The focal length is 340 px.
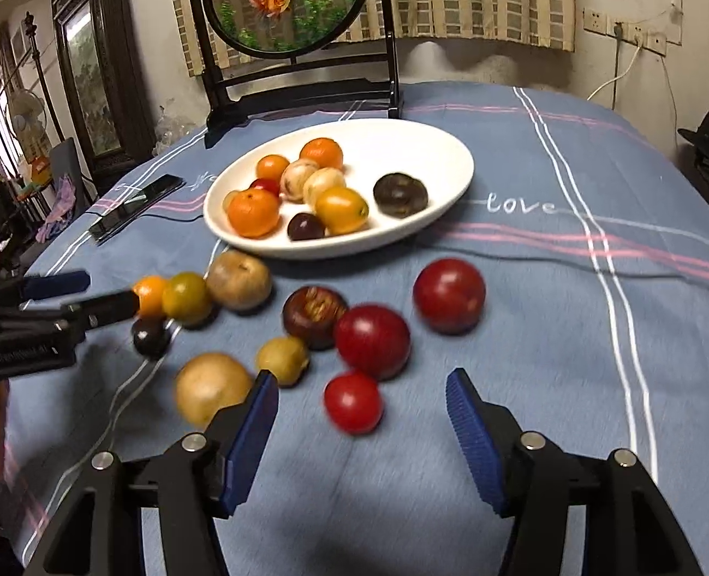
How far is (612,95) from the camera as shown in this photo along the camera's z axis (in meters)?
0.730

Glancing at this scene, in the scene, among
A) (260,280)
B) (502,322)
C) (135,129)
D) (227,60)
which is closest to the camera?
(502,322)

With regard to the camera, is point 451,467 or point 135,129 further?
point 135,129

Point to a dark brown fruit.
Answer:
[314, 316]

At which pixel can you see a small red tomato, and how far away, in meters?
(353, 402), 0.143 meters

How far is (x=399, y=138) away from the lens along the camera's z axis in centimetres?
35.2

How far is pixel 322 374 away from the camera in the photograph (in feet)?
0.593

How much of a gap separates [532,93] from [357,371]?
607 mm

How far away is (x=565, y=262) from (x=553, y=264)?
0.011m

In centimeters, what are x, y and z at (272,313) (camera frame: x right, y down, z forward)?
(-5.5, 1.7, 22.1)

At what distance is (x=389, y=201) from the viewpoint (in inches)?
10.05

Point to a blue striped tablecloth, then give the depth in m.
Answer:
[560, 316], 0.178 m

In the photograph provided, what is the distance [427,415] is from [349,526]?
0.066 m

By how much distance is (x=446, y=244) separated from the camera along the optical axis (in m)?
0.241

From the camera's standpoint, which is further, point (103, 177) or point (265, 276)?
point (103, 177)

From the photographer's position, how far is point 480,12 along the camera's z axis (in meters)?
0.706

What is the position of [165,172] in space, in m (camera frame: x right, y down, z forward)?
(-0.310, -0.188, 0.464)

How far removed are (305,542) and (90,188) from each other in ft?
7.569

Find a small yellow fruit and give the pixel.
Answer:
(282, 360)

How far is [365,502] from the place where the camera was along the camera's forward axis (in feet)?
0.419

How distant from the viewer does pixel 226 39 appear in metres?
0.445
